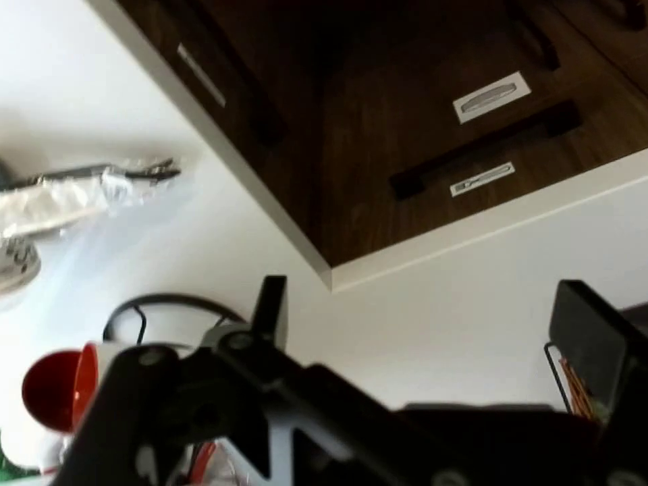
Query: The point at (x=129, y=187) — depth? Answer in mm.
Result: 424
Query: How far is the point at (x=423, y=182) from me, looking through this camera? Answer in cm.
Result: 60.9
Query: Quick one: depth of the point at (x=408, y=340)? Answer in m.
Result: 0.626
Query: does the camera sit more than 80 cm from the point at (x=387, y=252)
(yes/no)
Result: no
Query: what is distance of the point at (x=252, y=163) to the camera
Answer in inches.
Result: 20.3
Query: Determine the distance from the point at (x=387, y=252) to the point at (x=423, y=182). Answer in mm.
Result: 115
